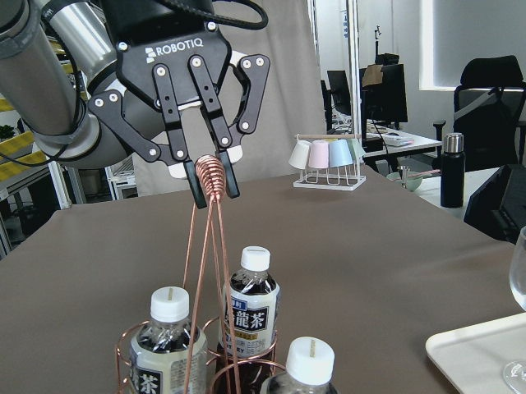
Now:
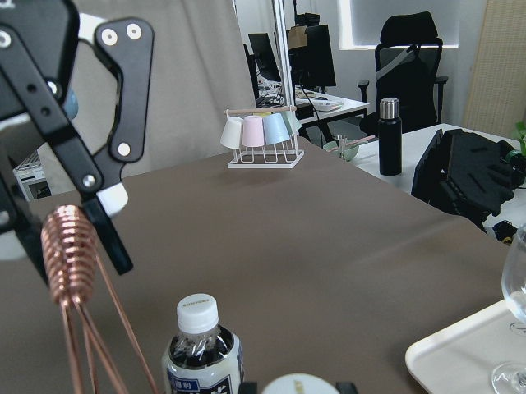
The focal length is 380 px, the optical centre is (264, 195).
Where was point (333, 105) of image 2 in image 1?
[403, 141]
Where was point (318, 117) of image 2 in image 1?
[387, 151]
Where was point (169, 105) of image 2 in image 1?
hidden
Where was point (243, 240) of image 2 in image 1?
[299, 243]
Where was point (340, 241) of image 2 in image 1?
[386, 253]
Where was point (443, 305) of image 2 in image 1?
[472, 311]
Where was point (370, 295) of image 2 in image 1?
[405, 296]
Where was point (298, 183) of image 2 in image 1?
[356, 203]
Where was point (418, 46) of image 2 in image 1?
[501, 89]
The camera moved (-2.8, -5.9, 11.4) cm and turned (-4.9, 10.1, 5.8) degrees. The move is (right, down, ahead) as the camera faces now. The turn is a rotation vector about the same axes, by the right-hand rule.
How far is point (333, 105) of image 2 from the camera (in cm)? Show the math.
Same point in image 1: (403, 141)
Lens distortion: small
Corrected for the turn = (403, 141) rotated by (4.9, -10.1, -5.8) degrees = (325, 100)
Shift in x = 325 − 333 = -8 px, too small to triangulate
Depth by eye ≈ 230.4 cm
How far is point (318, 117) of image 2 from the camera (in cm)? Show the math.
Same point in image 1: (387, 151)
Lens distortion: small
Corrected for the turn = (387, 151) rotated by (4.9, -10.1, -5.8) degrees = (311, 111)
Shift in x = 311 − 318 = -7 px, too small to triangulate
Depth by eye ≈ 215.1 cm
